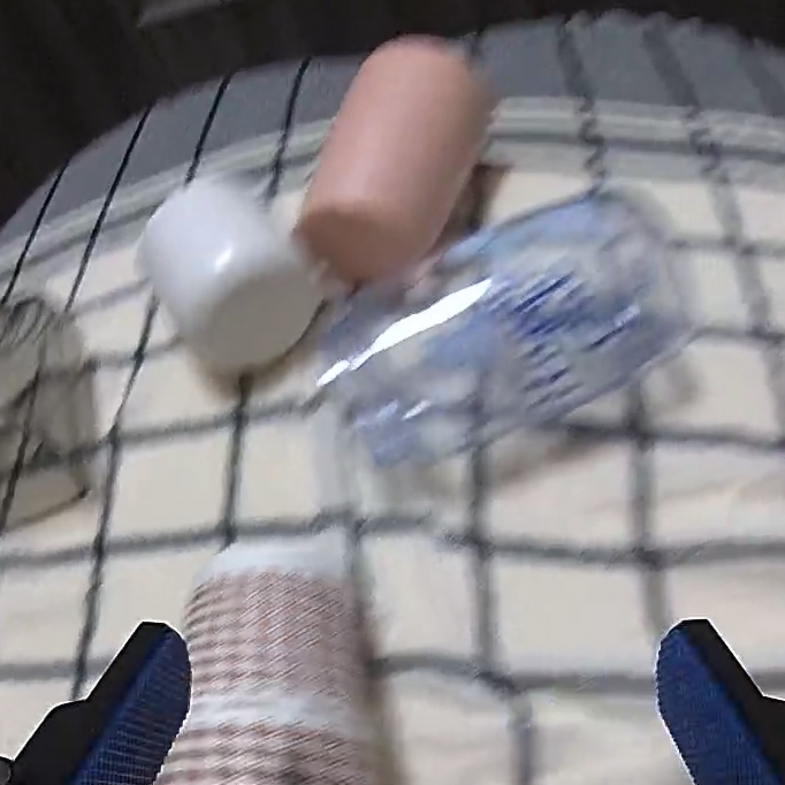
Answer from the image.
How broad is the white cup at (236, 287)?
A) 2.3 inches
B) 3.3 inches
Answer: A
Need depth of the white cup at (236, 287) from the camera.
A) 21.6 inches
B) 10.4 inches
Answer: B
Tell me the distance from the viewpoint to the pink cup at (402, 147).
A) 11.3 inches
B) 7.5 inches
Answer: A
